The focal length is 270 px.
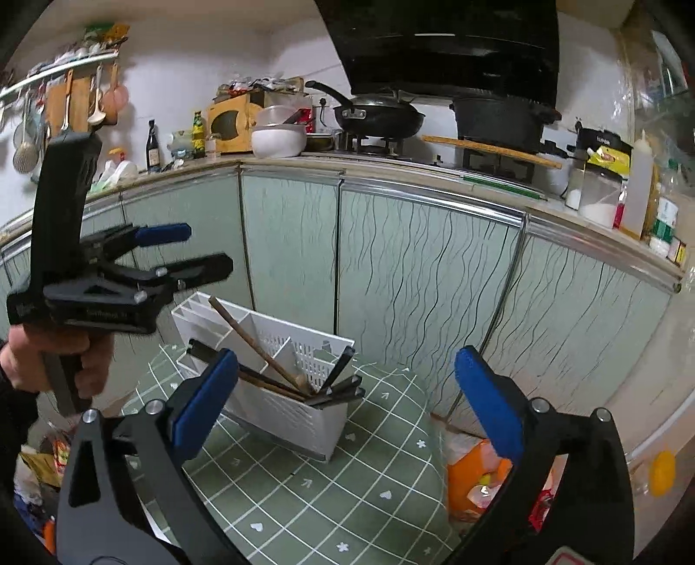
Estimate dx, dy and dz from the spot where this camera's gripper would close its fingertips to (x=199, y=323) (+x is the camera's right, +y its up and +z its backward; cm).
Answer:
(-18.3, -2.0, -16.5)

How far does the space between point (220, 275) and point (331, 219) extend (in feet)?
1.898

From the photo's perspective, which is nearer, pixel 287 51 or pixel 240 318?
pixel 240 318

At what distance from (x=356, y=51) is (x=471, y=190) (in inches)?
33.77

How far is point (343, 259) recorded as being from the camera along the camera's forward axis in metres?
0.742

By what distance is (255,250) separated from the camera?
982 millimetres

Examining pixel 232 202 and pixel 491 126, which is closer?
pixel 491 126

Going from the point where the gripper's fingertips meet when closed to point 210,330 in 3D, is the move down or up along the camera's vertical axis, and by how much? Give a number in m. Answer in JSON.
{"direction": "down", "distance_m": 0.026}

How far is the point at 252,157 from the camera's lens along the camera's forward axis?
33.83 inches

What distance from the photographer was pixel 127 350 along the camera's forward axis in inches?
26.29

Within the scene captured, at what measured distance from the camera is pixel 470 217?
0.495 metres

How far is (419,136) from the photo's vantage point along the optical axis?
0.996m

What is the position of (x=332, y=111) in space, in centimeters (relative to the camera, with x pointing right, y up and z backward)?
(-6.4, 84.7, -117.8)

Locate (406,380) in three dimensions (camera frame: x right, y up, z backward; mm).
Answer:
(115, -192, -465)

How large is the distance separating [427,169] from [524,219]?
254 mm

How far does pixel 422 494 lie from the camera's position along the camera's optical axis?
26.3 cm

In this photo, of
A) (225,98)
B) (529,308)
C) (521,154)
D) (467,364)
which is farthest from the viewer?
(225,98)

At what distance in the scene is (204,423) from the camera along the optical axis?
7.3 cm

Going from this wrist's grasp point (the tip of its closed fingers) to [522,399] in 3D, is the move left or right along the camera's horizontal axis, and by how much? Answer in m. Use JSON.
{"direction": "right", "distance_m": 0.059}

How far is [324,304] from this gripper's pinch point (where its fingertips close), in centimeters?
73.3

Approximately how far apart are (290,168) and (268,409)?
0.657m

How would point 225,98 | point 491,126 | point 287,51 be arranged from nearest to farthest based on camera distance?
point 491,126 < point 225,98 < point 287,51

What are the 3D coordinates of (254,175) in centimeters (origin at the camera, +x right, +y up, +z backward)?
(-30.7, 34.8, -82.7)

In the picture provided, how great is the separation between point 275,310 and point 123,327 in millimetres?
963

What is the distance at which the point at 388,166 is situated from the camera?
0.592 meters

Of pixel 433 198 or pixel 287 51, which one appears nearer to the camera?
pixel 433 198

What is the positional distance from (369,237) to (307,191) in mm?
225
